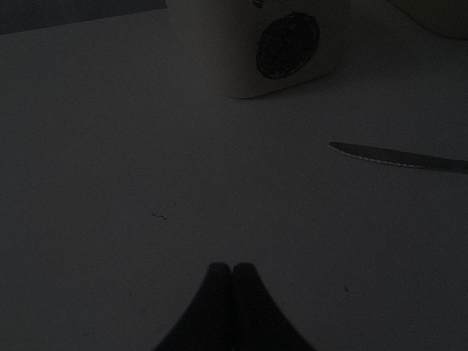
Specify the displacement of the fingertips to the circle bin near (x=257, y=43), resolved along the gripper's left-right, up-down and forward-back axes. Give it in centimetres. Right 3 centimetres, then up 6 centimetres, then forward 29 centimetres.
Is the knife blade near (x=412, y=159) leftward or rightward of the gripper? Right.
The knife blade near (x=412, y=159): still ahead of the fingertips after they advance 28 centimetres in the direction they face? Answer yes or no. No.
